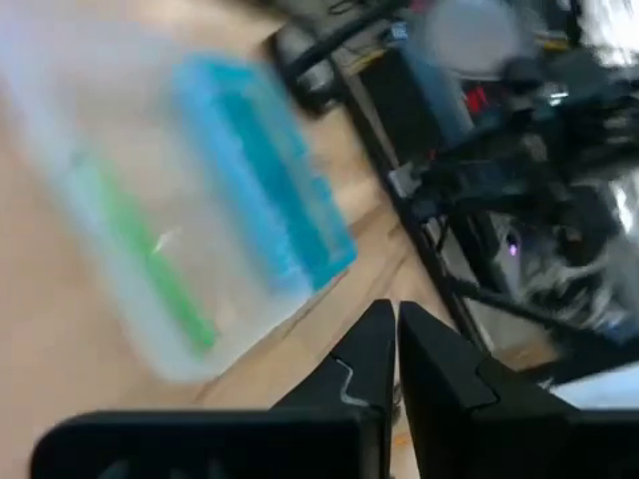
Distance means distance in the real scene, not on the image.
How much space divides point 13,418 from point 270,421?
21.8 cm

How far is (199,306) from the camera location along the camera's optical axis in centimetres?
33.9

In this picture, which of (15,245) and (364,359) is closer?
(364,359)

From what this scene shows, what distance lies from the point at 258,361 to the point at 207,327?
5.8 centimetres

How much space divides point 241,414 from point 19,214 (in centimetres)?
26.7

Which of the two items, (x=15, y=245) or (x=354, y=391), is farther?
(x=15, y=245)

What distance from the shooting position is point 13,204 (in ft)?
0.822

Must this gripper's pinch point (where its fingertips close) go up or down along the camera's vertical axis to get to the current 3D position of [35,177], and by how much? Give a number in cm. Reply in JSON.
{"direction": "up", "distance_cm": 5.7}

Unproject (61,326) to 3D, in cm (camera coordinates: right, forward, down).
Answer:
(-13.4, 23.6, 4.6)

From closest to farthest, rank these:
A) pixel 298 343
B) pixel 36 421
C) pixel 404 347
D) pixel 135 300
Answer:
pixel 404 347
pixel 36 421
pixel 135 300
pixel 298 343

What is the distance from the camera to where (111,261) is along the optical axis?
0.287 m

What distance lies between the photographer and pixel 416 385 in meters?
0.083

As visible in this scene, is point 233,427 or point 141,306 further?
point 141,306

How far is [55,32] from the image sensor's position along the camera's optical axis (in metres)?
0.360

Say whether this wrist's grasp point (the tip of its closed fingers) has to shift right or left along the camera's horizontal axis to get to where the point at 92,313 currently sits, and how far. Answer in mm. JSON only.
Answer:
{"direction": "left", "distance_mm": 149}

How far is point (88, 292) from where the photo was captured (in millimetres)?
261

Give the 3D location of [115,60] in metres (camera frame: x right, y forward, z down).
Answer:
(-0.182, 0.402, -0.160)

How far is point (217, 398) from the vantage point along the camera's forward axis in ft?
1.006

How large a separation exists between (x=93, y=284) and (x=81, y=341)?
0.038 metres

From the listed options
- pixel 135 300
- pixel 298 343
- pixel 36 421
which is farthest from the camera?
pixel 298 343

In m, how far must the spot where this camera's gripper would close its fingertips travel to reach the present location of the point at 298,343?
0.333

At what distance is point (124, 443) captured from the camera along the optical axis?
3.6 centimetres

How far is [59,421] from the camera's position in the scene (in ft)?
0.715

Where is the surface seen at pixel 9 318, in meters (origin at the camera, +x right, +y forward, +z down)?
(-0.147, 0.218, 0.038)

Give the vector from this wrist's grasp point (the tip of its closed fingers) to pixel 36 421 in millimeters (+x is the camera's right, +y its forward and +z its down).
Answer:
(-147, 96, 62)

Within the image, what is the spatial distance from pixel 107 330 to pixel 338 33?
1.737 feet

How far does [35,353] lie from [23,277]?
0.134ft
